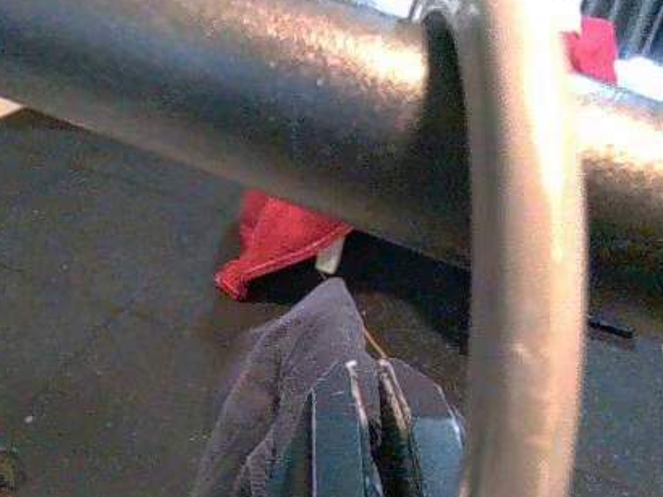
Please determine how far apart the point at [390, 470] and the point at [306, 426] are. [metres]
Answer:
0.011 m.
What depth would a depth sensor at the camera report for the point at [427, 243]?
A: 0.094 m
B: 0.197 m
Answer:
A
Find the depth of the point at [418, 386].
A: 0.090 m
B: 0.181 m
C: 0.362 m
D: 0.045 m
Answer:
A
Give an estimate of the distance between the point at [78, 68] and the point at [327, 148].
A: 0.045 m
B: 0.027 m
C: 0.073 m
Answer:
A
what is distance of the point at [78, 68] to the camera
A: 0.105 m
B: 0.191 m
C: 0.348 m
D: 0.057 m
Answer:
A
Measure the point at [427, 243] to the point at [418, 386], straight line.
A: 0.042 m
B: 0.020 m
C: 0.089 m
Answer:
B
